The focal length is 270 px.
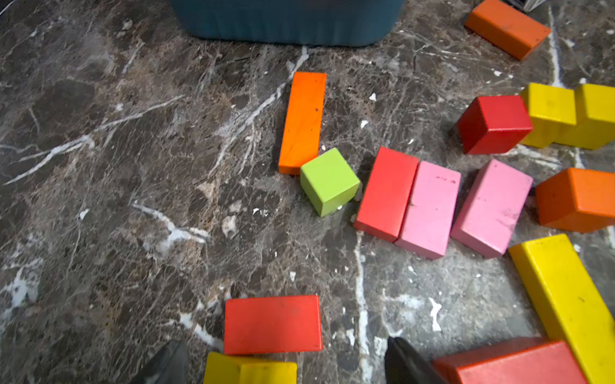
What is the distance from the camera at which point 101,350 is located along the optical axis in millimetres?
170

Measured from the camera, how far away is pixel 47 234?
0.651 ft

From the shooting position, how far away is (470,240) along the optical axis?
0.637ft

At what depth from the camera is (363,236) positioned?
0.667 ft

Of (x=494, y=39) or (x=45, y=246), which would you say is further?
(x=494, y=39)

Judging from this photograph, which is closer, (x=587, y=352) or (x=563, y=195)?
(x=587, y=352)

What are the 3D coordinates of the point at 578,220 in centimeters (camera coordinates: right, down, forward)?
(17.1, 1.7, 19.3)

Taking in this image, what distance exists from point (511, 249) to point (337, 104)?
16.3 centimetres

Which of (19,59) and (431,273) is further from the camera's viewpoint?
(19,59)

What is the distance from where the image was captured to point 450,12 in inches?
11.49

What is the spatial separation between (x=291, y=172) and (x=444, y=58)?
0.179m

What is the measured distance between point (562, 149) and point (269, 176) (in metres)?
0.227

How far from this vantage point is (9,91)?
25.2 cm

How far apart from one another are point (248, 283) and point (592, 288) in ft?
0.688

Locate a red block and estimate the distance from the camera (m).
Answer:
(272, 325), 0.166 m

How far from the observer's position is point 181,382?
0.290ft

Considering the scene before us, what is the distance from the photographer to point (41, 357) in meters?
0.167

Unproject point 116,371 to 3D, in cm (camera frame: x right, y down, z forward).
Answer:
(-12.5, 10.9, 16.6)
